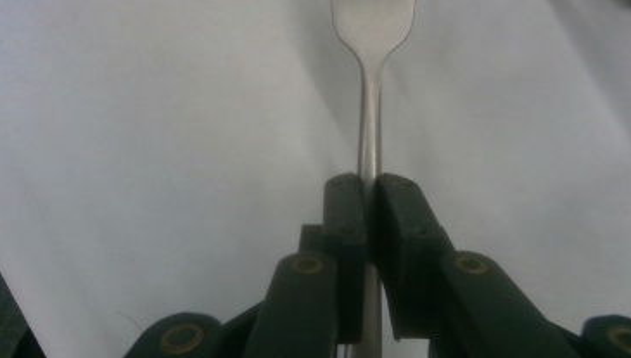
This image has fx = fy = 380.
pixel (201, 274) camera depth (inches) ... 5
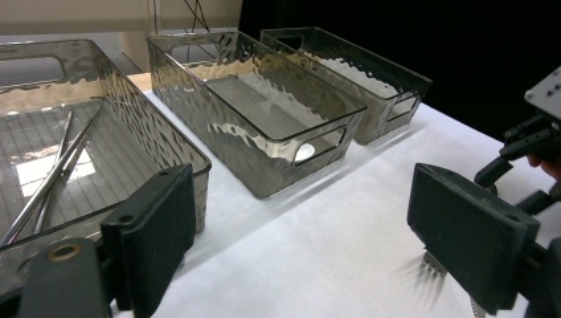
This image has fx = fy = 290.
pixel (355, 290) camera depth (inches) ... 9
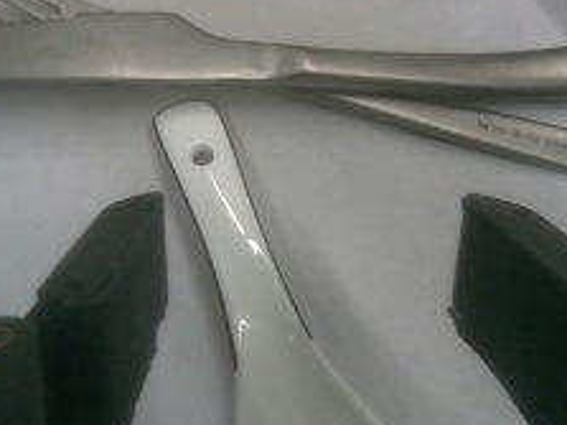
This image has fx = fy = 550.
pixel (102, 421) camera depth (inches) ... 3
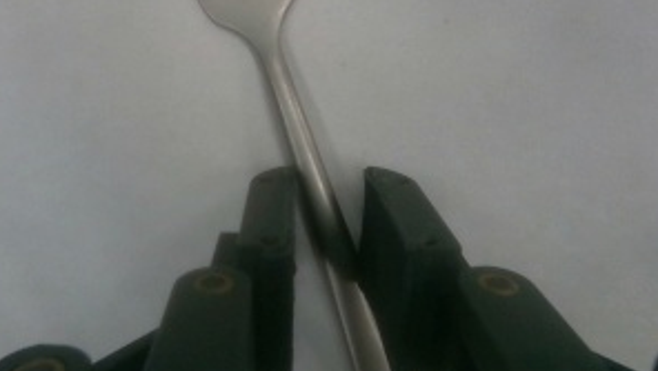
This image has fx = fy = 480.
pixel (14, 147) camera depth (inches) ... 4
